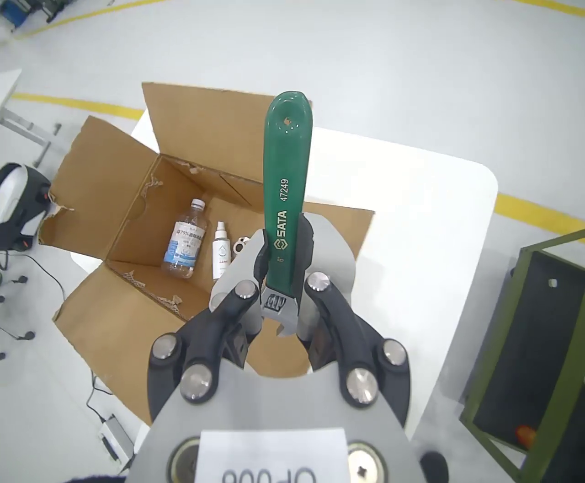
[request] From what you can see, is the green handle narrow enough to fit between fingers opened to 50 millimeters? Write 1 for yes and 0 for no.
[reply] 1
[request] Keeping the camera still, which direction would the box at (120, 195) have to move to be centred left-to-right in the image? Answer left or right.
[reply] Right
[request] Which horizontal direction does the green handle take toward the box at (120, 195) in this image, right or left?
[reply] Left
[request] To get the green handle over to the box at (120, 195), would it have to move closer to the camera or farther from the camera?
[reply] Farther
